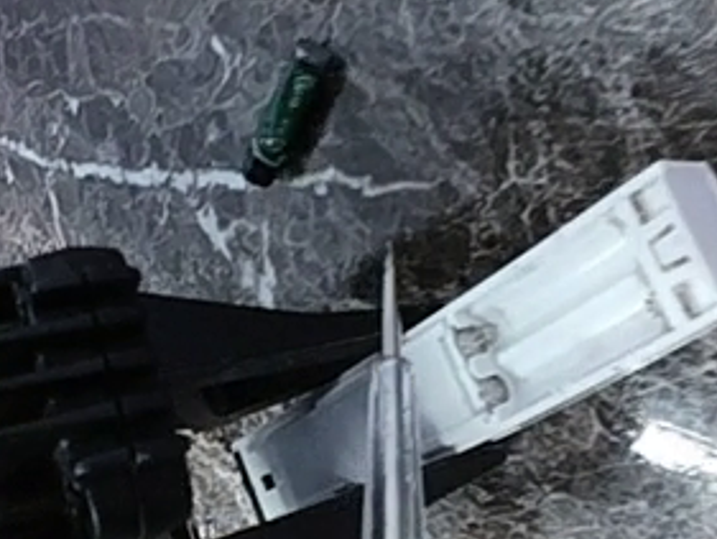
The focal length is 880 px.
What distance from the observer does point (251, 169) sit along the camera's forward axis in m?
0.24

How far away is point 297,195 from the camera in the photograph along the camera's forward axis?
0.24 m

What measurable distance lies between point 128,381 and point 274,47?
6.35 inches

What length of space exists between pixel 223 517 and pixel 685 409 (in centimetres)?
17.6

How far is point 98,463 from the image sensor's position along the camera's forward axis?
0.09m

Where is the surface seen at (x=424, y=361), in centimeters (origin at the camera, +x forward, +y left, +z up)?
(18.6, -1.4, -2.0)

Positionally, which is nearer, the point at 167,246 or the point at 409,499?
the point at 409,499

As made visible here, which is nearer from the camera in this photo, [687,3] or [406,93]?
[687,3]

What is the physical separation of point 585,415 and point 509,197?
0.168ft

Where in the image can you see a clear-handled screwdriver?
(391,486)

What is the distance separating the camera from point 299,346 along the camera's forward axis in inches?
7.30

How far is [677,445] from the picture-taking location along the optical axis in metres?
0.17

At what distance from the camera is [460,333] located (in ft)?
0.59

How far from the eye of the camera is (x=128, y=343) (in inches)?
3.76

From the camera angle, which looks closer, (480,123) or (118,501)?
(118,501)

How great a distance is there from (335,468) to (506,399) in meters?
0.05

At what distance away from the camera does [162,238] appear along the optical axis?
29.0 centimetres

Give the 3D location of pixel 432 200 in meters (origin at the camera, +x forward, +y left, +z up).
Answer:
(0.208, -0.018, 0.016)
